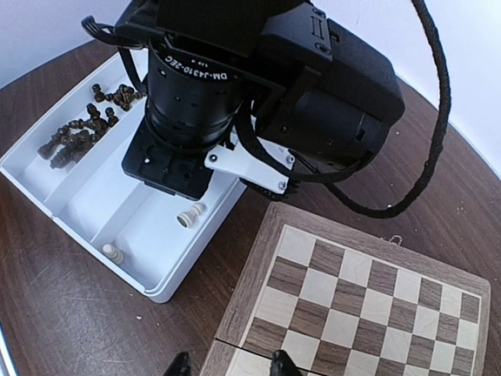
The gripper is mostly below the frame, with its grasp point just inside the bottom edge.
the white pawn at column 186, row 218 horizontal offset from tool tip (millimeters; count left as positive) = 43
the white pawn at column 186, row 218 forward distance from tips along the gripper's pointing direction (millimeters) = 201
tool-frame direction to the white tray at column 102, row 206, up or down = down
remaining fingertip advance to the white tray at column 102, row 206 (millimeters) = 219
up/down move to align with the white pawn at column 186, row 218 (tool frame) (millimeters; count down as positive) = 41
